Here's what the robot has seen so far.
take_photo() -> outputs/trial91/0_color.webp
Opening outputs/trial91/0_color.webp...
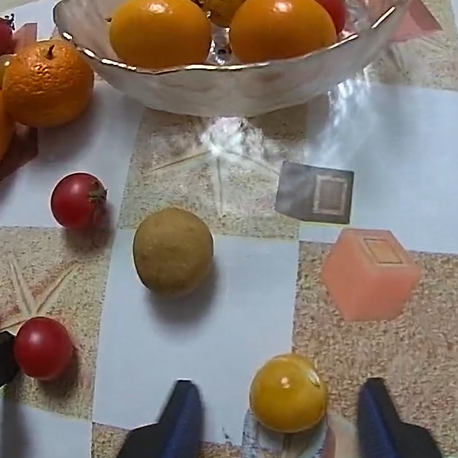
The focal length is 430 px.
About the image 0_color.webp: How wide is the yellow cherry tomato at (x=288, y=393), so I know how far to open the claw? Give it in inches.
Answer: ~0.8 inches
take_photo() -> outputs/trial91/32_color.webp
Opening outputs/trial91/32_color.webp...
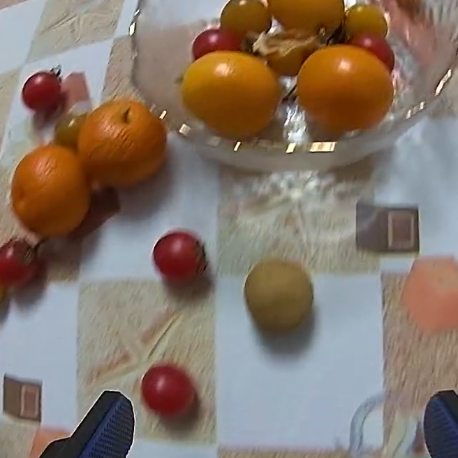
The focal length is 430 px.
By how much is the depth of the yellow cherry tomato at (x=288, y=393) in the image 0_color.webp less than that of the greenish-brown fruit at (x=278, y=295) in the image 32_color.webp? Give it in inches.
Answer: 1.2 inches
